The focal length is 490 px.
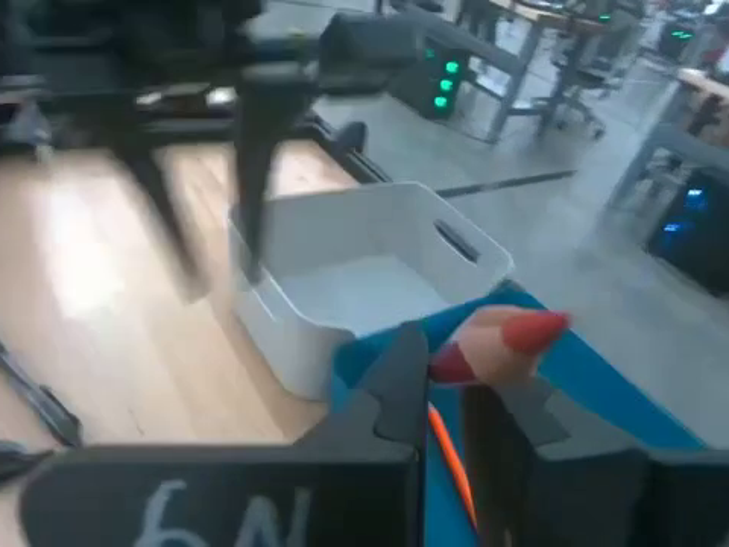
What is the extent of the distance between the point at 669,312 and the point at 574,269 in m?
0.460

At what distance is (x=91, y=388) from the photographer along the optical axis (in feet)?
1.021

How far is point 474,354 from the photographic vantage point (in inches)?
3.24

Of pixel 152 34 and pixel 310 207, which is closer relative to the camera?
pixel 152 34

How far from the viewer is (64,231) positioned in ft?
1.371

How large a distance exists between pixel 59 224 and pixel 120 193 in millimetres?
68

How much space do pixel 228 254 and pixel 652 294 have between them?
2365mm

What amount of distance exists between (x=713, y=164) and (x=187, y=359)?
2.922 m

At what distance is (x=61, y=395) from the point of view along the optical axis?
0.303m

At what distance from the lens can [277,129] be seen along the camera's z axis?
19.8cm

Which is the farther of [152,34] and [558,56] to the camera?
[558,56]

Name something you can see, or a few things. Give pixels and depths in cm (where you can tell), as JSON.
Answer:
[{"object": "shaft", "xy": [457, 468]}, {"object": "white bin", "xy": [363, 289], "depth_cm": 44.9}]

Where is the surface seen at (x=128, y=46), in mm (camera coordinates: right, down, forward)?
(-83, -80, 175)

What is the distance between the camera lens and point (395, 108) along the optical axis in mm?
3492

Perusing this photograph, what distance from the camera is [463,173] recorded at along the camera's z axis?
2.840 metres

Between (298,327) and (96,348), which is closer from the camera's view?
(298,327)

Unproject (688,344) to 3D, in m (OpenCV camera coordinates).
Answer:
(1.388, 0.302, 2.002)

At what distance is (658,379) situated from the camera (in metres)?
1.777
